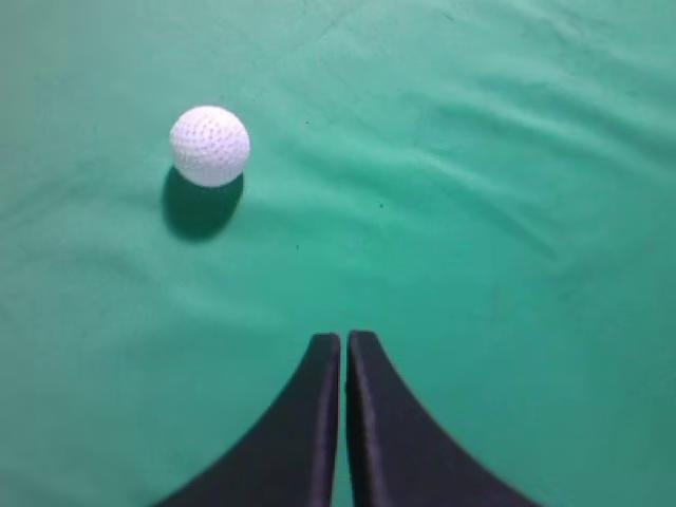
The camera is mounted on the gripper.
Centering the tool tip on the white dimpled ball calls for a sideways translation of 64 mm to the left.
